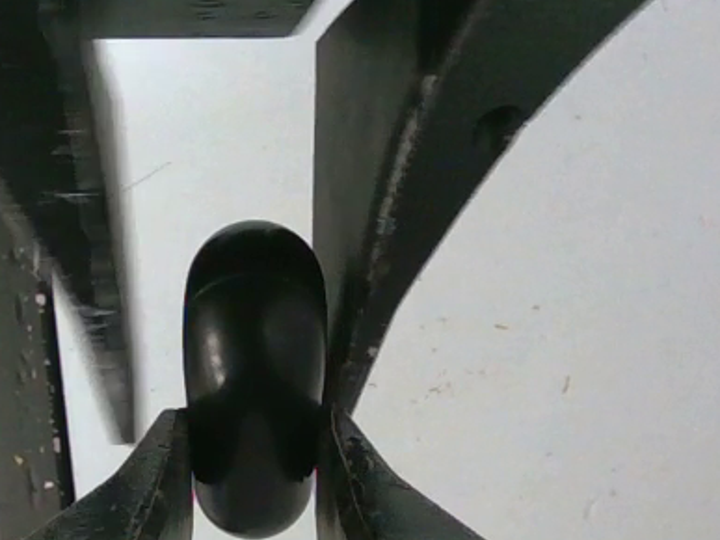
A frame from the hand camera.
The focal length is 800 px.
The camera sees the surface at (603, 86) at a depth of 37 centimeters.
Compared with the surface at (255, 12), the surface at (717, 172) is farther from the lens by 21 centimeters.
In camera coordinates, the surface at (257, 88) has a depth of 40 centimeters.
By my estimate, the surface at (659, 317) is 36 centimeters from the camera.
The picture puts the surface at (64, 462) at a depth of 39 centimeters.
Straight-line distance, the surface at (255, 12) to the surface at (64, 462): 31 centimeters.
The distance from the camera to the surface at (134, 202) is 40 centimeters.
